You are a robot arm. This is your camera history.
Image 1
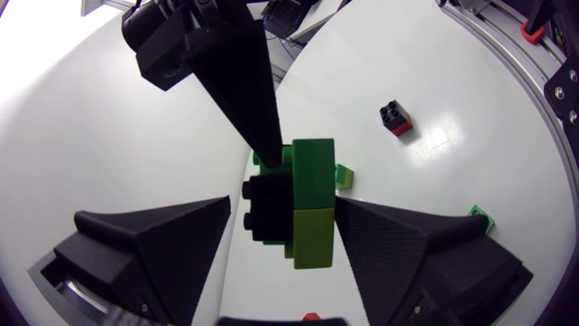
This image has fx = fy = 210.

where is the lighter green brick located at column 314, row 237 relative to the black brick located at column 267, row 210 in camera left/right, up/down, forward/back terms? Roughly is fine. Right by 2 cm, down by 1 cm, back by 0 cm
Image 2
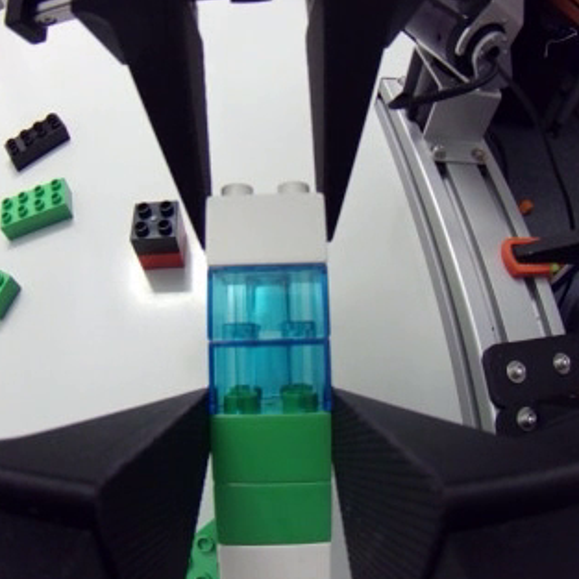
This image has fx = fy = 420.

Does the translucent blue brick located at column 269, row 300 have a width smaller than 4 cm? Yes
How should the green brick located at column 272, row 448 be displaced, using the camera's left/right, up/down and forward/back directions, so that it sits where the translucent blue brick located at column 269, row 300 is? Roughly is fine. Left by 0 cm, up by 4 cm, forward by 1 cm
